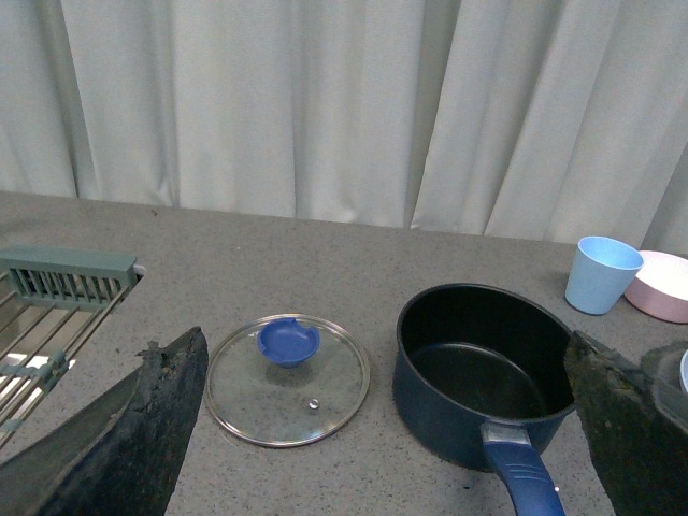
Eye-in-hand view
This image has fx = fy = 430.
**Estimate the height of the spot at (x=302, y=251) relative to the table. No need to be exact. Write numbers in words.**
Zero millimetres.

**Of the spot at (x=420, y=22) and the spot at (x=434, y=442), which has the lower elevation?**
The spot at (x=434, y=442).

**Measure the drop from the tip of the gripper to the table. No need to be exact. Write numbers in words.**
Two hundred seventy-four millimetres.

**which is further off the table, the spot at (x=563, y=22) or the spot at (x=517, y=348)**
The spot at (x=563, y=22).

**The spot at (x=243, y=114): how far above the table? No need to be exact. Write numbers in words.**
One hundred seventy-two millimetres.

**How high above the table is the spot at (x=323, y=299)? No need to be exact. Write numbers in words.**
Zero millimetres.

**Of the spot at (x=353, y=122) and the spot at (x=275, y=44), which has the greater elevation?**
The spot at (x=275, y=44).

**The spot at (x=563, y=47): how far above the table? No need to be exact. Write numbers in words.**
Two hundred ninety-five millimetres.

